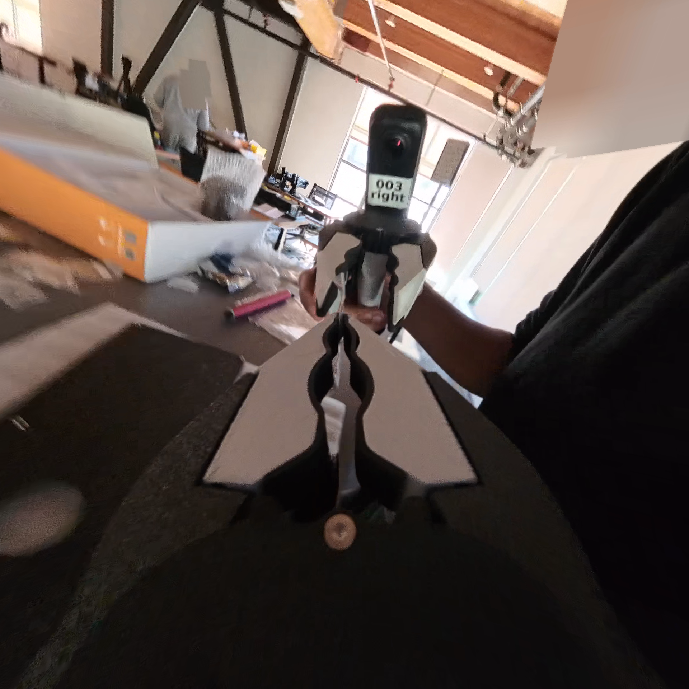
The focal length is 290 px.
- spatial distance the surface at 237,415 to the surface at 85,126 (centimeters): 98.6
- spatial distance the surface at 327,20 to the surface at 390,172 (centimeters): 617.4
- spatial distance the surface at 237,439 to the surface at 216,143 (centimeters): 544.7
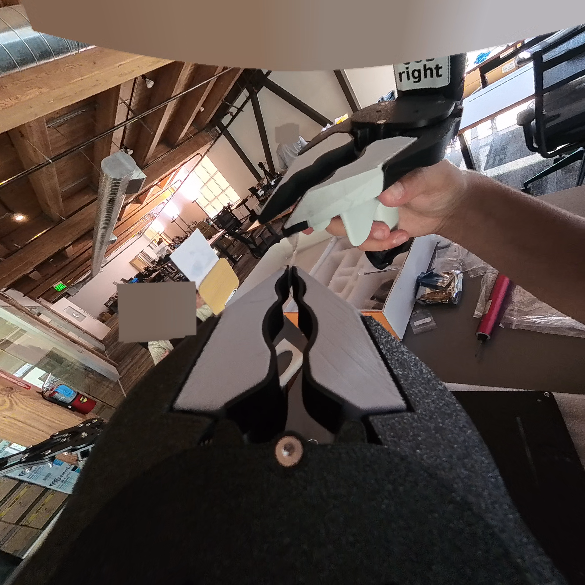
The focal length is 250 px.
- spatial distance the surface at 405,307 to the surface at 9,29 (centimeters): 271.1
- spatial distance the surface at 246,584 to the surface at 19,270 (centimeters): 743.2
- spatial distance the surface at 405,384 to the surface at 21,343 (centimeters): 512.9
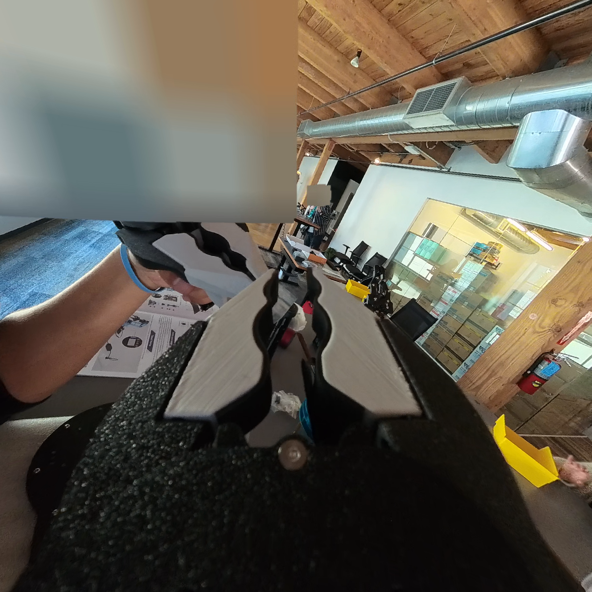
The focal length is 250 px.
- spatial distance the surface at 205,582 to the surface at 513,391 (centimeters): 292.6
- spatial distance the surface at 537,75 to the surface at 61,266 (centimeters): 430.5
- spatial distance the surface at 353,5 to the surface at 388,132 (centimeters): 151.6
